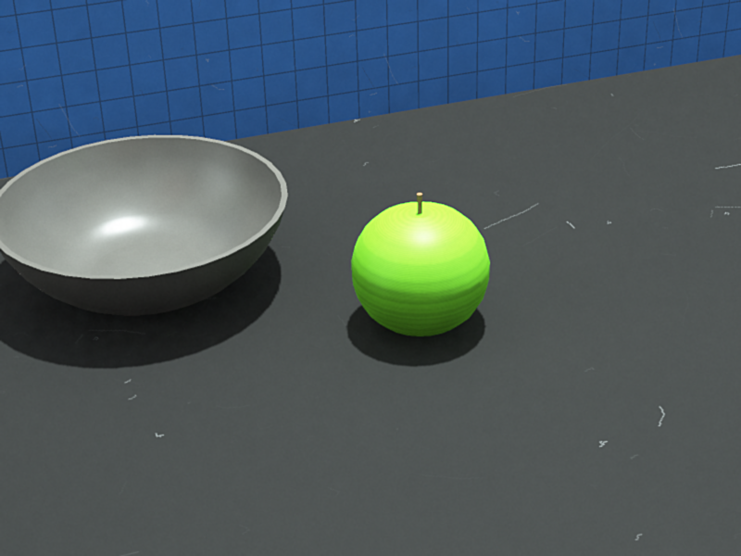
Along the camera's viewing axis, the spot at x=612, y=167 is 85.0 cm out.
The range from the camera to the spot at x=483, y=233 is 78.8 cm.
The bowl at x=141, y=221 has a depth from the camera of 79.2 cm.
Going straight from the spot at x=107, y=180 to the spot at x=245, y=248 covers 13.7 cm.
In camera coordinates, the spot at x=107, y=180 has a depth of 79.4 cm.
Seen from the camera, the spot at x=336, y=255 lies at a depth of 77.2 cm.
